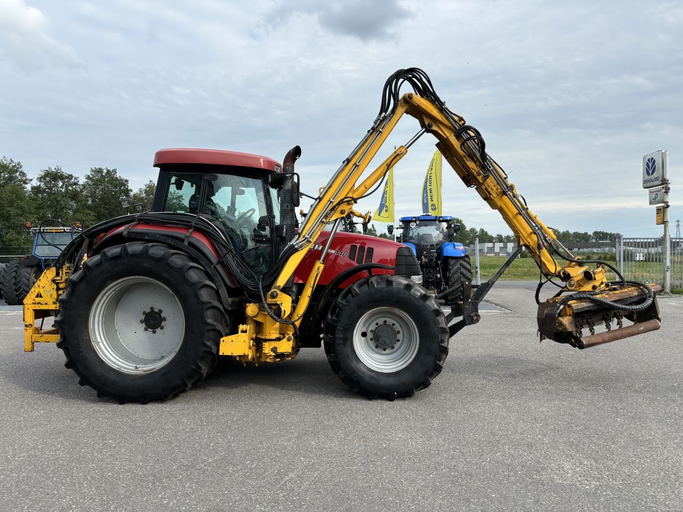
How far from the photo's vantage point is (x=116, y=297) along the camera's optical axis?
183 inches

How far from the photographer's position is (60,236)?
14.1 meters

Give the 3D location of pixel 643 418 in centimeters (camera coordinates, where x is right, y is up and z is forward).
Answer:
(232, -125, 391)

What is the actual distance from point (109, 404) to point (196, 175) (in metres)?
2.21

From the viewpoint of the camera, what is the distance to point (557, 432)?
3643 mm

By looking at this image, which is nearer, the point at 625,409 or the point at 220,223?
the point at 625,409

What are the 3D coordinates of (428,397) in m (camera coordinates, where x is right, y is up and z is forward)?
(0.77, -1.25, 4.51)

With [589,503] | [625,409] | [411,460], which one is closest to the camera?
[589,503]

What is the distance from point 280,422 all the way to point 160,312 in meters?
1.62

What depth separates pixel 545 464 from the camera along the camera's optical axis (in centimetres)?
311

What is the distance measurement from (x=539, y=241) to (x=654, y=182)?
11831mm

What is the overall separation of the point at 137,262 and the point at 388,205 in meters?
15.6

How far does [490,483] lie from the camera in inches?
113

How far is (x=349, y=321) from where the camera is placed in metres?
4.46

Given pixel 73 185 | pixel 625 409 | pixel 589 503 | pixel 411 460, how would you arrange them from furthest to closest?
pixel 73 185 > pixel 625 409 > pixel 411 460 > pixel 589 503

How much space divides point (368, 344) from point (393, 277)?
659mm

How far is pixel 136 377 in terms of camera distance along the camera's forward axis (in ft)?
14.4

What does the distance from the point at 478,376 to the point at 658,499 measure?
8.46 ft

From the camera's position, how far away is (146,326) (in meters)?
4.67

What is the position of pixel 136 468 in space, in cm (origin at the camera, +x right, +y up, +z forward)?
(-124, -129, 309)

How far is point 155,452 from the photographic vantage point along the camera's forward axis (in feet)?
10.9

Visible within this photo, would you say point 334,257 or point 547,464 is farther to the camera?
point 334,257

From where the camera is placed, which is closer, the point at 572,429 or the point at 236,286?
the point at 572,429
